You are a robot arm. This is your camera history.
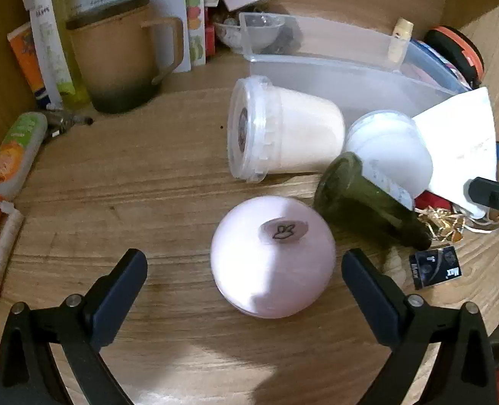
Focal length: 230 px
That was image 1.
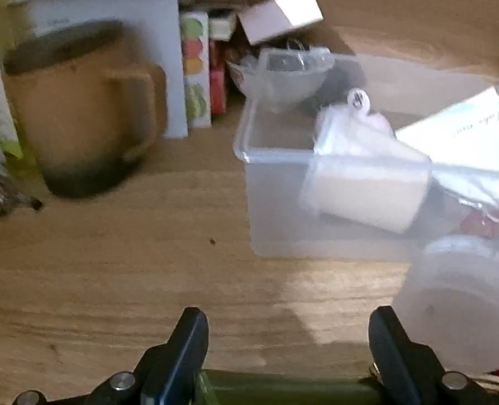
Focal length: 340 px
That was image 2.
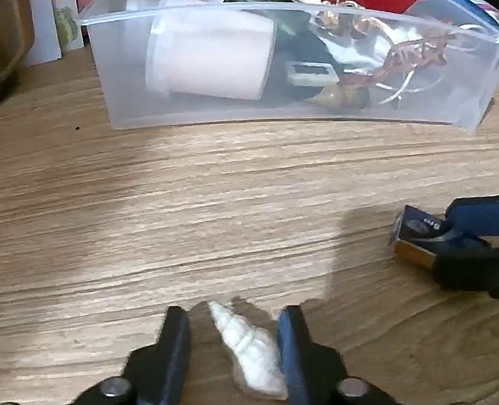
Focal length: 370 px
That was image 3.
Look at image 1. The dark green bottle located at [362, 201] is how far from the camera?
10.8 cm
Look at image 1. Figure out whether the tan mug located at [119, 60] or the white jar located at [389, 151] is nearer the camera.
the white jar
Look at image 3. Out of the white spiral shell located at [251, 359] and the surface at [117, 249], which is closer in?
the white spiral shell located at [251, 359]
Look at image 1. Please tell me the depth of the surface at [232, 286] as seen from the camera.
9.5 cm
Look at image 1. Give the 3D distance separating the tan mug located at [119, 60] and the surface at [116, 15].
4.4 cm
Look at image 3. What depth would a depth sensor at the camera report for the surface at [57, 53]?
28.0 cm
